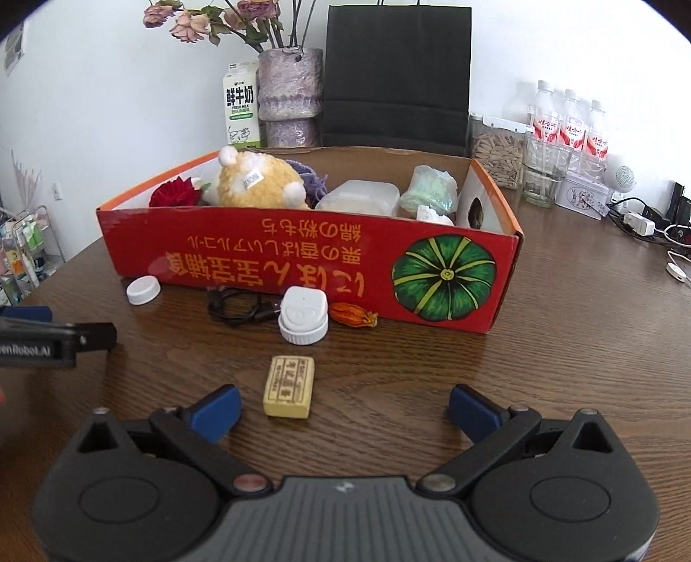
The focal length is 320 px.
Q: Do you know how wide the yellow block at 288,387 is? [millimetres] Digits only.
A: 23
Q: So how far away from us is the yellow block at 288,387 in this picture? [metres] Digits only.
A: 0.151
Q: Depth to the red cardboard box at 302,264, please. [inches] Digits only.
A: 7.7
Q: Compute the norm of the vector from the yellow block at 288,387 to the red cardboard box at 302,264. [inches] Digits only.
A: 3.1
